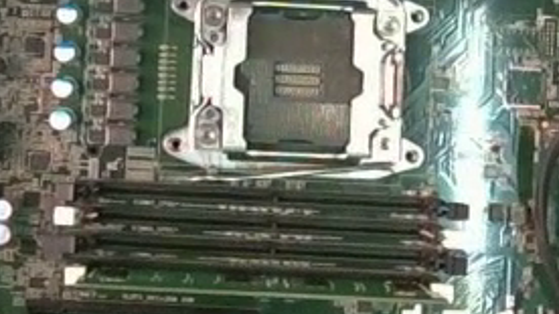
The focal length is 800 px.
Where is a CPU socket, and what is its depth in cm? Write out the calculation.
Position in the image: (296, 69)
Endpoints: (192, 76), (402, 87)
Size in the image = √((402 − 192)² + (87 − 76)²) = 210 px
True size ≈ 8.4 cm
Depth = focal length × true size / size in the image = 800 × 8.4 / 210 = 32.0 cm
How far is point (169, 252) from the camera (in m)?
0.32
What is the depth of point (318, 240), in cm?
31.7
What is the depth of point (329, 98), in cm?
32.0
